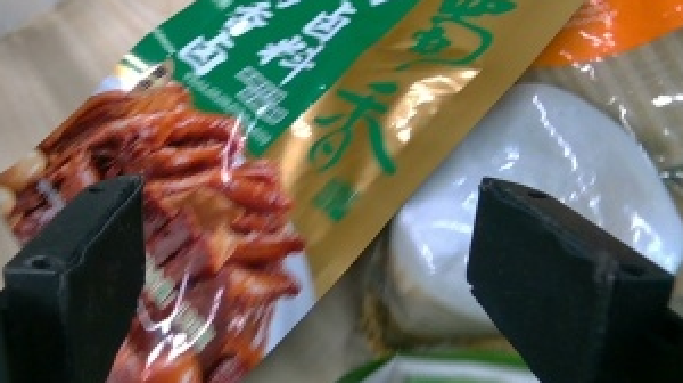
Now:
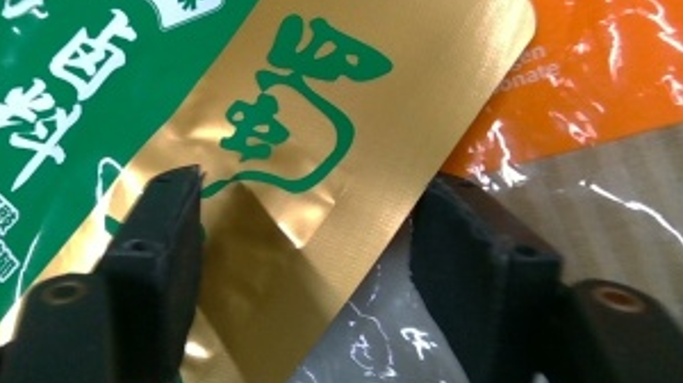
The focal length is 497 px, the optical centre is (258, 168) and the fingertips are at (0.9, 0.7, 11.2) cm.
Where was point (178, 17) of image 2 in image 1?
out of view
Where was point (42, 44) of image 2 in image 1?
[299, 19]
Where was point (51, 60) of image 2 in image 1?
[304, 26]
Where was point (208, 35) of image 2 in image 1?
[400, 5]
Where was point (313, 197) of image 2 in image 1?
[467, 67]
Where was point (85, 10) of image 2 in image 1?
[324, 3]
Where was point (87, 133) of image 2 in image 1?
[326, 56]
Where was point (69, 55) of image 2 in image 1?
[315, 24]
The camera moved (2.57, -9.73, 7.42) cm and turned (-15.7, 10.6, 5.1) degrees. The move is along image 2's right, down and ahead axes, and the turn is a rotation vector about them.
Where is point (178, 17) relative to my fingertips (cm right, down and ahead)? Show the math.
Match in image 1: out of view, so can't triangulate
Depth by eye ≈ 12.2 cm
Right of the camera = (x − centre x) × depth / focal length = (178 − 258) × 12.2 / 497 = -2.0 cm
Down from the camera = (y − centre y) × depth / focal length = (17 − 168) × 12.2 / 497 = -3.7 cm
From the fingertips = (right, down, depth) − fingertips = (-2.0, -3.7, 12.2) − (0.9, 0.7, 11.2) = (-2.9, -4.4, 1.0) cm
Between the fingers? no
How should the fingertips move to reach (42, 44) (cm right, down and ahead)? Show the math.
Match in image 1: (299, 19)
Lens distortion: small
With the camera's turn undone = (299, 19) rotated by (15.7, -10.6, -5.1) degrees = (184, -148)
Parallax in y = -148 − 44 = -192 px
Pixels from centre = -148 − 168 = -316 px
Depth = (focal length × move down − pixels from centre × move ahead) / parallax = (497 × (-9.73) − (-316) × 7.42) / (-192) = (-4835.81 − (-2344.72)) / (-192) = -2491.09 / (-192) = 13.0 cm
Right of the camera = (x − centre x) × depth / focal length = (42 − 258) × 13.0 / 497 = -5.6 cm
Down from the camera = (y − centre y) × depth / focal length = (44 − 168) × 13.0 / 497 = -3.2 cm
From the fingertips = (right, down, depth) − fingertips = (-5.6, -3.2, 13.0) − (0.9, 0.7, 11.2) = (-6.5, -3.9, 1.8) cm
Between the fingers? no
